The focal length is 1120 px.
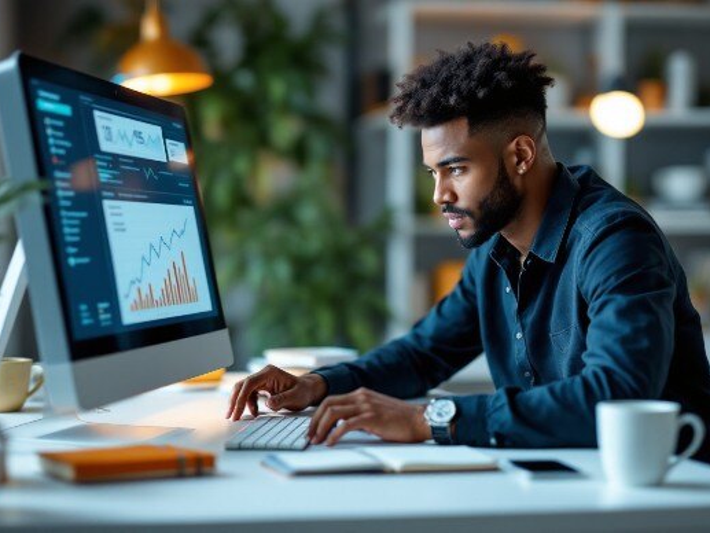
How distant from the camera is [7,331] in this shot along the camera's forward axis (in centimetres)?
138

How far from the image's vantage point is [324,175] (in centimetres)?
442

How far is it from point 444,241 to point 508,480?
3.51 m

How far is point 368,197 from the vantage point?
4855mm

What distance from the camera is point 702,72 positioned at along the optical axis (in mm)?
4817

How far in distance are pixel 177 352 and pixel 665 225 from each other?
3.30 m

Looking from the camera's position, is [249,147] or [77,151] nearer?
[77,151]

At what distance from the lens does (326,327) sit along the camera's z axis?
424cm

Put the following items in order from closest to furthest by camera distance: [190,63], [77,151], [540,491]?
[540,491]
[77,151]
[190,63]

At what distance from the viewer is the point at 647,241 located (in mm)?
1576

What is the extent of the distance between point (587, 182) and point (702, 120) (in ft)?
9.51

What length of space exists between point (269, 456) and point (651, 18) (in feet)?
12.1

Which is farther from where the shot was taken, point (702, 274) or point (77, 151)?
point (702, 274)

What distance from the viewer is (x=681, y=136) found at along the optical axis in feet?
15.8

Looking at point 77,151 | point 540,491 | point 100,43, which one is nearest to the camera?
point 540,491

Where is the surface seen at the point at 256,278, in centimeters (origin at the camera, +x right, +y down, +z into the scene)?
(-37, 4, 421)

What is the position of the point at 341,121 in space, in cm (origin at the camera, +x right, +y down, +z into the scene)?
(-6, -62, 480)

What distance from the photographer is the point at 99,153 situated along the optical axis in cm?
141

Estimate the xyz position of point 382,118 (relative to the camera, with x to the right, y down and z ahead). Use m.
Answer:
(0.11, -0.58, 4.39)

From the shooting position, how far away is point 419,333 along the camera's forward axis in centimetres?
205

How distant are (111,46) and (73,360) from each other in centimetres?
328

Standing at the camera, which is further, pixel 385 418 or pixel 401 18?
pixel 401 18

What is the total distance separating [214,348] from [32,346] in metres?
2.82
